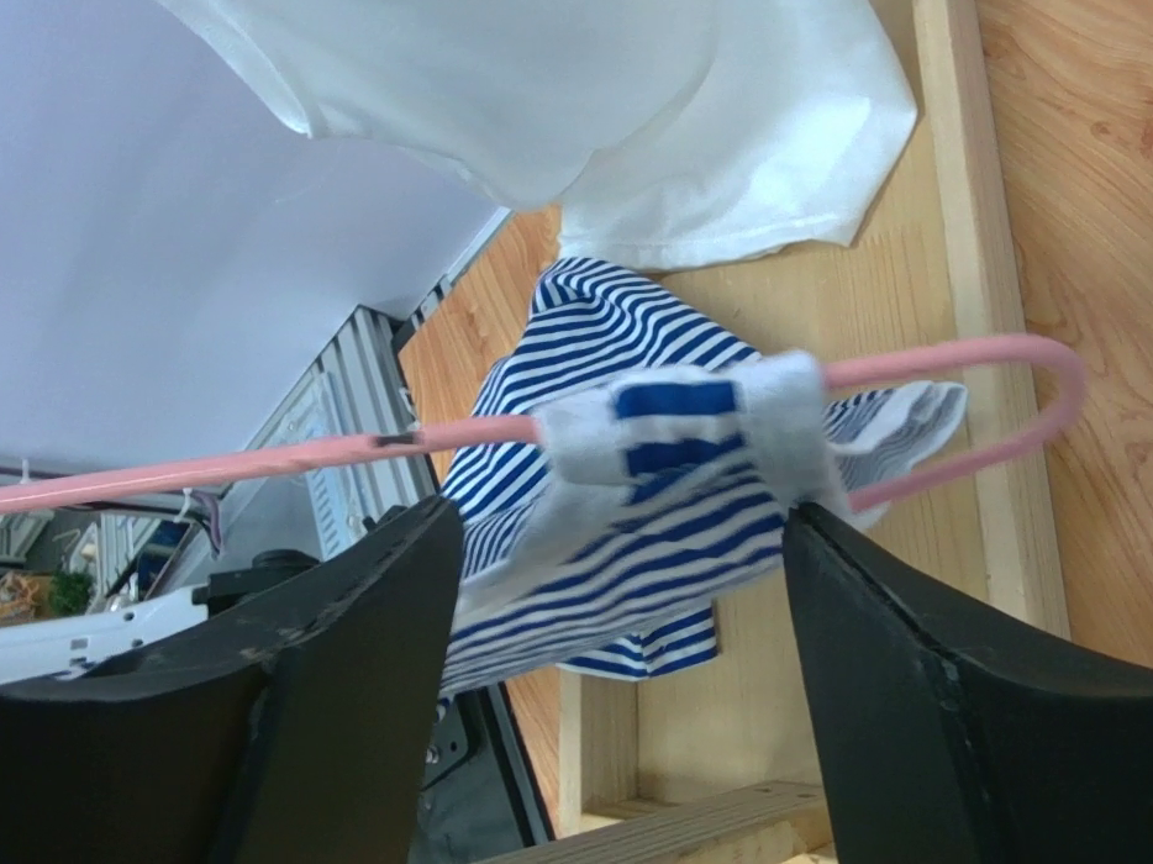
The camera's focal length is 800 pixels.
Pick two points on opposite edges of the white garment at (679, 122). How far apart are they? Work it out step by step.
True size ≈ 30.3 cm
Endpoints: (284, 122), (914, 122)
Size in pixels = 914 − 284 = 630 px
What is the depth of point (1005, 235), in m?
0.357
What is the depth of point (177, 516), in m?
0.808
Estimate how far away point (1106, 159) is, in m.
0.345
